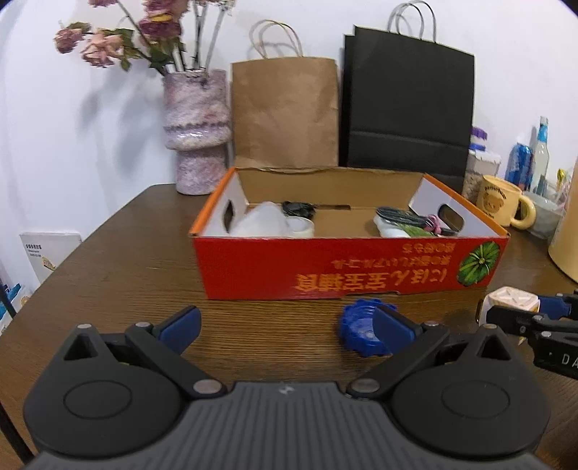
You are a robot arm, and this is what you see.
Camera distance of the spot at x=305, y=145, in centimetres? Approximately 48.5 cm.
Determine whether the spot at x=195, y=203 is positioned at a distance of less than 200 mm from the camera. No.
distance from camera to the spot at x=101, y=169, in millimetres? Approximately 588 mm.
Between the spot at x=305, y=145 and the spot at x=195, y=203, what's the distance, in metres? Approximately 0.229 m.
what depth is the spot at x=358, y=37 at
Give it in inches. Approximately 13.9 in.
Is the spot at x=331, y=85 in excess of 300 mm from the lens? Yes.
